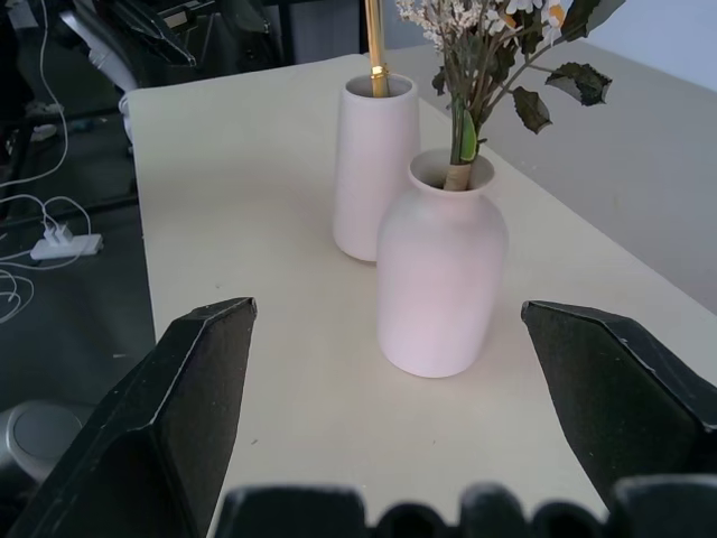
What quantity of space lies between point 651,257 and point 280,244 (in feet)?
1.081

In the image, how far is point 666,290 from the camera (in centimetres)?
35.5

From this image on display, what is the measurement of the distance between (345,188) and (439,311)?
137 mm

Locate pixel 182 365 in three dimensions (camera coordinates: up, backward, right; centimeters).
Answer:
(-1.5, -6.6, -2.6)

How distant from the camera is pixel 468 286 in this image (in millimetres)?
253

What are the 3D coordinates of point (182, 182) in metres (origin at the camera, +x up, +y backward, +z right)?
(0.096, -0.494, -0.191)

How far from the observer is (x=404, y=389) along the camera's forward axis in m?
0.292

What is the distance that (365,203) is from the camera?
0.348 m

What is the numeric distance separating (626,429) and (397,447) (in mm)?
210

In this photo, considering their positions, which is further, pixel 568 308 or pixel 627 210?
pixel 627 210

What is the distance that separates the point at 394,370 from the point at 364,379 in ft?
0.072

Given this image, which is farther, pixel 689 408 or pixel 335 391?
pixel 335 391

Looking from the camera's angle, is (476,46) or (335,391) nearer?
(476,46)

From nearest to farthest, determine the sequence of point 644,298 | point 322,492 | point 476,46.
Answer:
point 322,492, point 476,46, point 644,298

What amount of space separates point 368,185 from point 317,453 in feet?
0.630

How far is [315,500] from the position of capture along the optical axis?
0.049 m

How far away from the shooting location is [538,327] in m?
0.097

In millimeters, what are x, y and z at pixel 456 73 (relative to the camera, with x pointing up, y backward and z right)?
(96, -218, 51)

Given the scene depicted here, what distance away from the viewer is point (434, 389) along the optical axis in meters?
0.292

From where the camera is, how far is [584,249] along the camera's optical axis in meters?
0.396

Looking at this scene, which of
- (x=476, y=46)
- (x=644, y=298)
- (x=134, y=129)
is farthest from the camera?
(x=134, y=129)

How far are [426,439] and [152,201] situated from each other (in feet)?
1.207

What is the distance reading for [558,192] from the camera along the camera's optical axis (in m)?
0.464
